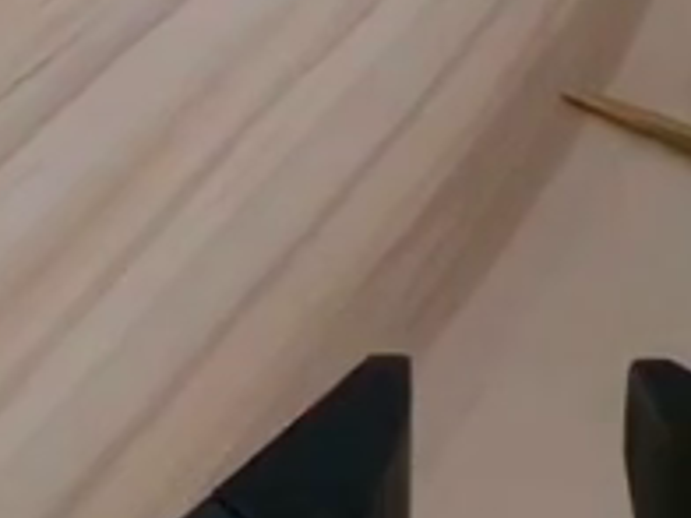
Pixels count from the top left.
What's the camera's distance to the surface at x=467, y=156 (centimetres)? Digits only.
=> 35.0
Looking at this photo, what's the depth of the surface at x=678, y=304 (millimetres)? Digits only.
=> 314
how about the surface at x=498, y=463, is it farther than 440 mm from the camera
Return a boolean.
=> False
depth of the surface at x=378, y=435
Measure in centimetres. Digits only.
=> 8.6
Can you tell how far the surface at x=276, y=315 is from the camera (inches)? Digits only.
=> 12.5
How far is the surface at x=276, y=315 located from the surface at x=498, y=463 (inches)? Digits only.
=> 2.9
